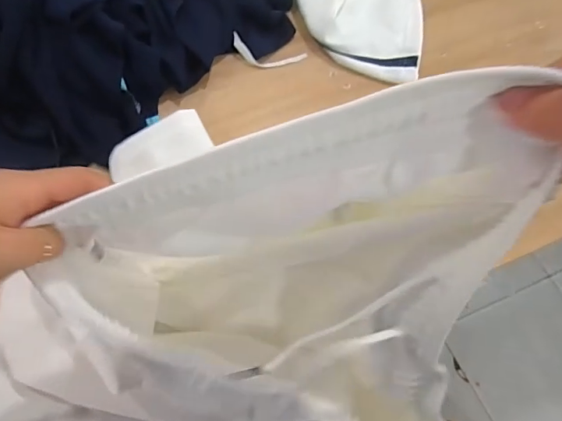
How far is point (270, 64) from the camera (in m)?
0.590
